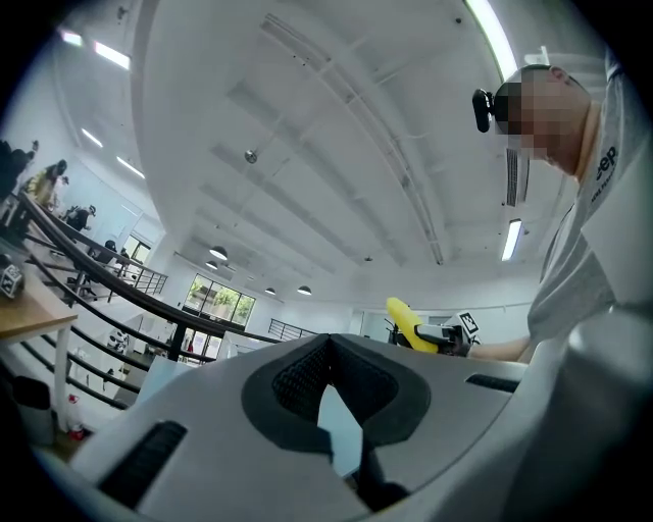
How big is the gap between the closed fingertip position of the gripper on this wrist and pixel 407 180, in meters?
2.679

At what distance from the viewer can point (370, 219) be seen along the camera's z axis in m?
3.367

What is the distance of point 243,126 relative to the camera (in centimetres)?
195.5

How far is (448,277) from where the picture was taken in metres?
3.594

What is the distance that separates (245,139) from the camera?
218.3 centimetres

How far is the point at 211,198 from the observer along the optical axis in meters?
3.615

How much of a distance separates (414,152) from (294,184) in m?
2.326

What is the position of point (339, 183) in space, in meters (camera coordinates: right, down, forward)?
(0.206, -1.444, 2.701)

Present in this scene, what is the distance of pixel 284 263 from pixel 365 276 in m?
3.304

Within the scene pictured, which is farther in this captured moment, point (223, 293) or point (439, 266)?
point (223, 293)

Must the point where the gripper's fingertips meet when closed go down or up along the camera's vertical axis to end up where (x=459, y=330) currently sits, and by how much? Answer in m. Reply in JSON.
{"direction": "down", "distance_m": 0.092}

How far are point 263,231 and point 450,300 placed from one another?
567.6cm

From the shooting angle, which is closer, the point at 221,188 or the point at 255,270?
the point at 221,188

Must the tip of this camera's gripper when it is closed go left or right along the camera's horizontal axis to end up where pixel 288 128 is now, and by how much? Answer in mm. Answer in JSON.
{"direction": "left", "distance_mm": 624}

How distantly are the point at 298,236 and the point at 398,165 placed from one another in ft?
11.595

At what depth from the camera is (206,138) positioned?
210.0 cm

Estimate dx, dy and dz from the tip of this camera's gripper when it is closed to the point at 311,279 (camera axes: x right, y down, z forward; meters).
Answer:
(-0.785, 0.880, 7.101)

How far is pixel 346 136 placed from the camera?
1881 millimetres

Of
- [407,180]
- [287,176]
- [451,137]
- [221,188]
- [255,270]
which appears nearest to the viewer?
[451,137]

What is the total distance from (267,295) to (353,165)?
21.841 feet

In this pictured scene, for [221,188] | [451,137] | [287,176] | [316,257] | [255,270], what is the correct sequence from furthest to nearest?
[255,270] > [316,257] > [221,188] > [287,176] > [451,137]

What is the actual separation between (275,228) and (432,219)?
425.6 centimetres

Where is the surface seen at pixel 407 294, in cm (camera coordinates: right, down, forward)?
(234.6, 100.8, 421.9)

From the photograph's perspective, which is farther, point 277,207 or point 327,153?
point 277,207

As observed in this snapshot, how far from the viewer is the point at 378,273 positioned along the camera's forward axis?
515.7cm

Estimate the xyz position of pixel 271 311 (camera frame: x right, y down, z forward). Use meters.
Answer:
(-2.691, 2.464, 6.948)

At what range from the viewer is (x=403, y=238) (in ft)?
11.812
